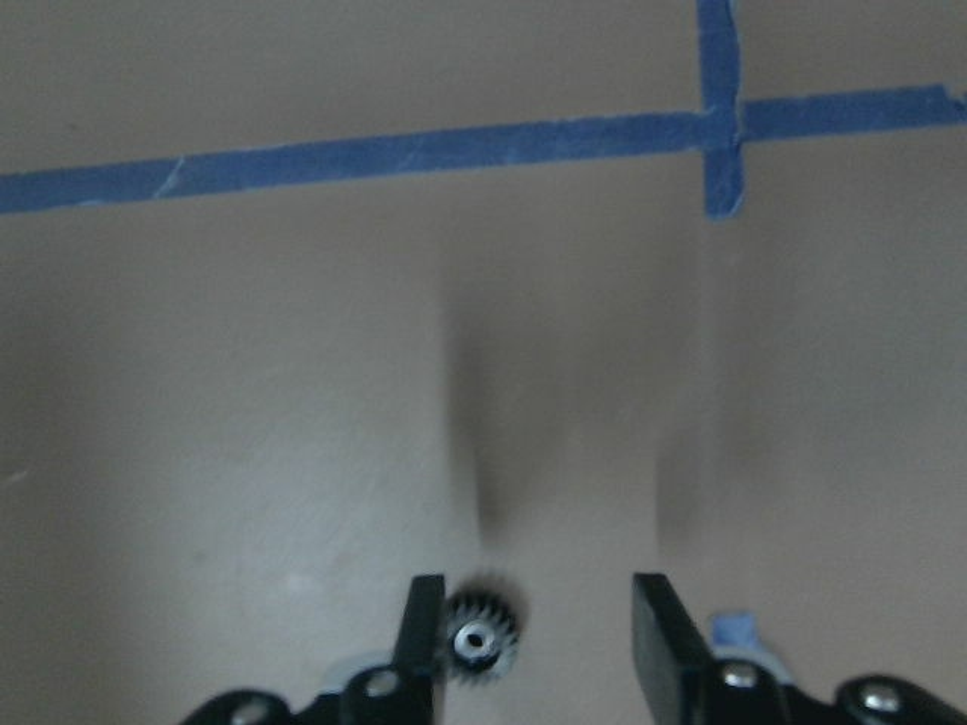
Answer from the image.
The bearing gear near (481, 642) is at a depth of 7 in.
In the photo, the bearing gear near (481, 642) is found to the left of the gripper.
